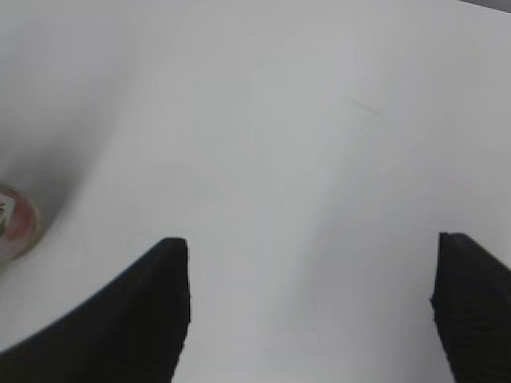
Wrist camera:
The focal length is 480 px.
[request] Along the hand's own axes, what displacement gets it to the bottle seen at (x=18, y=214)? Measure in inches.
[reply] The gripper should go 8.3 in to the left, 4.0 in down and 8.6 in forward.
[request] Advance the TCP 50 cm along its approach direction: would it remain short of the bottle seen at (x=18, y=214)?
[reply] no
